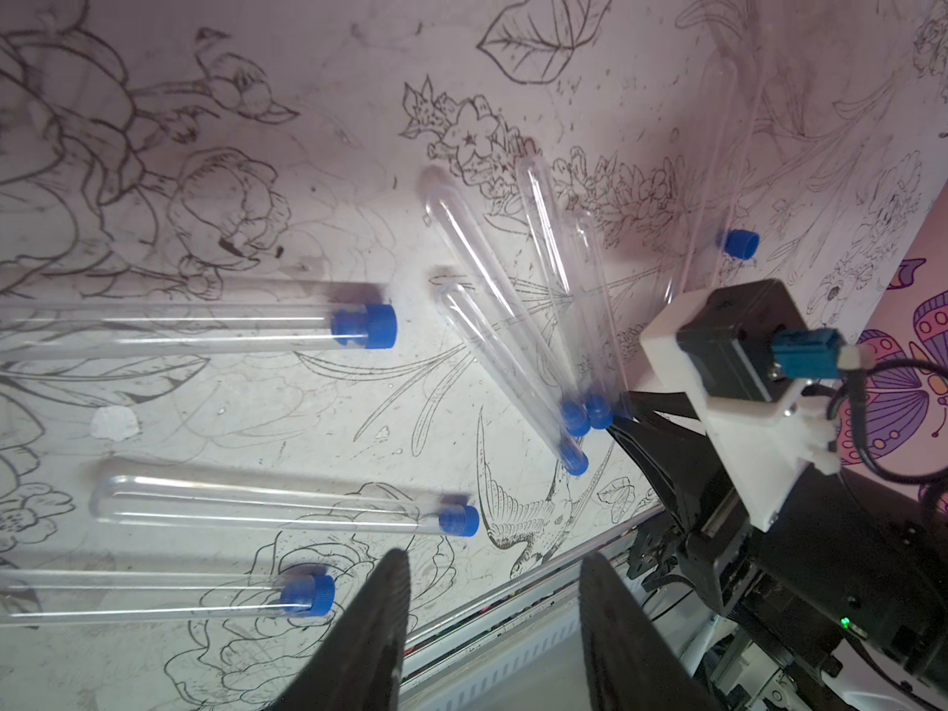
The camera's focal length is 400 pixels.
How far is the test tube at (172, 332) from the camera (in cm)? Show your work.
Actual size ≈ 1.5 cm
Opposite edges: (171, 303), (173, 354)
Apparent size = √((173 − 171)² + (354 − 303)²) = 51 px
Depth = focal length × actual size ÷ apparent size = 400 × 1.5 ÷ 51 = 11.8 cm
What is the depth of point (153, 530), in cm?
14.2
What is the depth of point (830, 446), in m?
0.145
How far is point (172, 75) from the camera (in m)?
0.099
